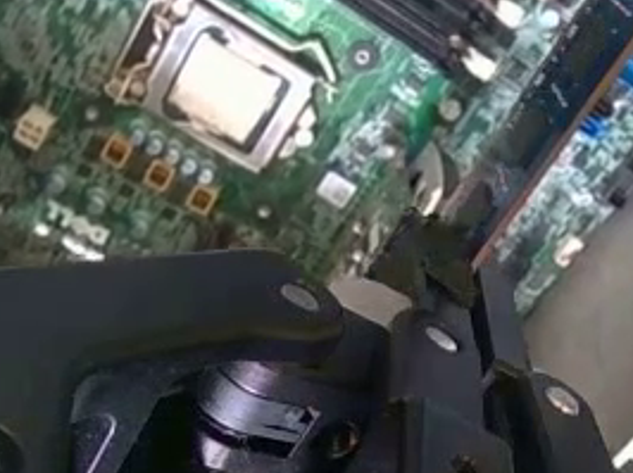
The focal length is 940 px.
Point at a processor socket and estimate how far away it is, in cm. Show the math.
Pixel: (198, 65)
Edges: (134, 32), (313, 121)
Apparent span = sqrt((313 - 134)**2 + (121 - 32)**2) = 200 px
Actual span ~ 7.2 cm
Distance from the camera = focal length * actual span / apparent span = 940 * 7.2 / 200 = 33.8 cm
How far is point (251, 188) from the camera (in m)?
0.38
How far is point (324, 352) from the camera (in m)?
0.11
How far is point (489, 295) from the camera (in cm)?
14.5
